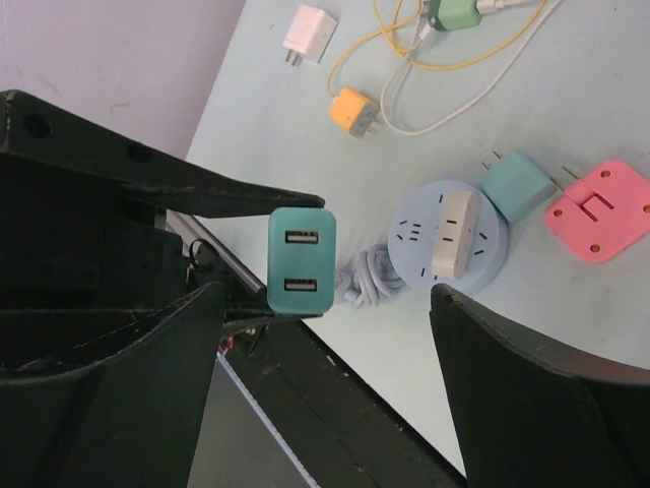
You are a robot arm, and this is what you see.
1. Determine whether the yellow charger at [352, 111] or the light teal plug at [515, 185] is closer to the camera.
light teal plug
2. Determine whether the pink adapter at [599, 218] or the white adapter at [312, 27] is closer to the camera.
pink adapter
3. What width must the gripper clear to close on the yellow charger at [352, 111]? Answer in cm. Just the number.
5.2
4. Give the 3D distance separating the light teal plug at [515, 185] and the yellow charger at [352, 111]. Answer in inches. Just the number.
7.8
